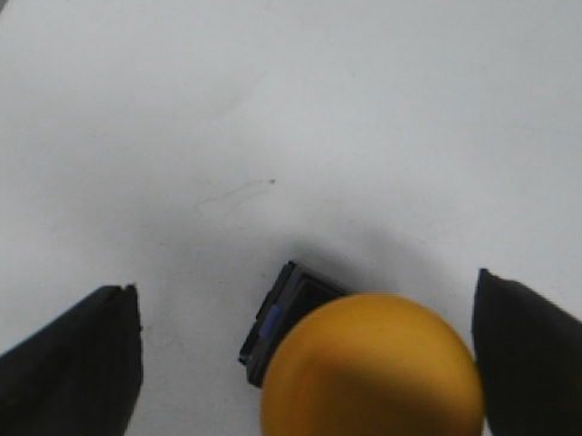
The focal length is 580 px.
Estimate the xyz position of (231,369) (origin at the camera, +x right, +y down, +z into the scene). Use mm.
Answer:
(-17, 43, 171)

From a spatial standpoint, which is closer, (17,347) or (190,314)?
(17,347)

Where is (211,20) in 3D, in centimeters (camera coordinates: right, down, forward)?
(-2.4, -5.9, 17.1)

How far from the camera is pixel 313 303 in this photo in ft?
0.465

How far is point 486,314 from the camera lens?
0.117 meters

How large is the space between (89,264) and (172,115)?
0.159 ft

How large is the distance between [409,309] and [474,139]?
9.5cm

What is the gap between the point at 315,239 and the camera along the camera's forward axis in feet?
0.568

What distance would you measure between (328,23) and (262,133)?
0.130ft

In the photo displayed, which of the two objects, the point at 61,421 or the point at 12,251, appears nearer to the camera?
the point at 61,421

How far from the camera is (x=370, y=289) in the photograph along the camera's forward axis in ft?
0.573

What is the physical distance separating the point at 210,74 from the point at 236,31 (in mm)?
15

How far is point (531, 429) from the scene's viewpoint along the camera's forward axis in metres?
0.096

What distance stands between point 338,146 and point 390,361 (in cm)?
8.8

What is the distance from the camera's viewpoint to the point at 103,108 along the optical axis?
168mm

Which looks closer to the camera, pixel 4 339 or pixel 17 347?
pixel 17 347

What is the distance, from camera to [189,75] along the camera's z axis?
170 millimetres

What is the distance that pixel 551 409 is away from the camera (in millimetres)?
90

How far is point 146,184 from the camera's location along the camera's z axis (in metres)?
0.169

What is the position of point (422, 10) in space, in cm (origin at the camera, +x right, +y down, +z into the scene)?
(4.1, -6.4, 17.7)

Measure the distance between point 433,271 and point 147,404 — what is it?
0.299 feet
